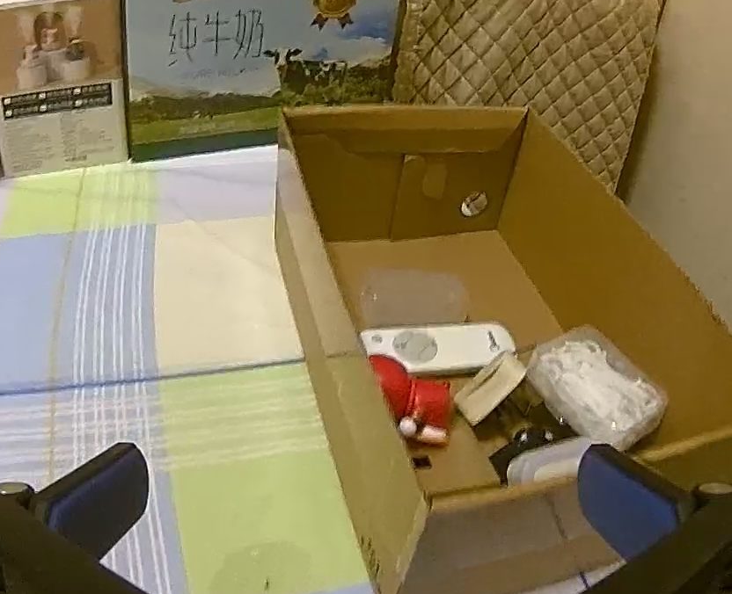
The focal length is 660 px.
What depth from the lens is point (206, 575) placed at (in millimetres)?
330

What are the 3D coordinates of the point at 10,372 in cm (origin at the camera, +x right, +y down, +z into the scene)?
(-25.0, 5.3, 41.2)

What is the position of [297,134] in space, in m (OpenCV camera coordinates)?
(-0.051, -0.122, 0.477)

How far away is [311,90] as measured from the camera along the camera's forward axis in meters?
0.65

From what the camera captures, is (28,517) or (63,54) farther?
(63,54)

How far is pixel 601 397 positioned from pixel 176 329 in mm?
297

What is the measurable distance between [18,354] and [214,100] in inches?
12.38

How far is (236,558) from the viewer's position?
34.1cm

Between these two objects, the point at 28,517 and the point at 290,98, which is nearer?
the point at 28,517

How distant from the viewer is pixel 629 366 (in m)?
0.40

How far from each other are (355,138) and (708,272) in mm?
672

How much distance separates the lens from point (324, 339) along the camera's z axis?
373 millimetres

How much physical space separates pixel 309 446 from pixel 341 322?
0.12m

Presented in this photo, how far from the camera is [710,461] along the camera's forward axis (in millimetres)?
288

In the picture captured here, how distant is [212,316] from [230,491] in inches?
5.94

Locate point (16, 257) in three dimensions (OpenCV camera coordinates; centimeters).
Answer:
(-29.6, -3.3, 49.9)

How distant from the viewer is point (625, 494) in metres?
0.11

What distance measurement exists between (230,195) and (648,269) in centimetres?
37.6

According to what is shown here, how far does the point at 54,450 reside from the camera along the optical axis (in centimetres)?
37.5

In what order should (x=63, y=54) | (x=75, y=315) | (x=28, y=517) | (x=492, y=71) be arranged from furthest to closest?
(x=492, y=71), (x=63, y=54), (x=75, y=315), (x=28, y=517)

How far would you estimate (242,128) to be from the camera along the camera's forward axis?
643 mm

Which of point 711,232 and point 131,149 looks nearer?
point 131,149

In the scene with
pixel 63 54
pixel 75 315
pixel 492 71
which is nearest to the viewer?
pixel 75 315
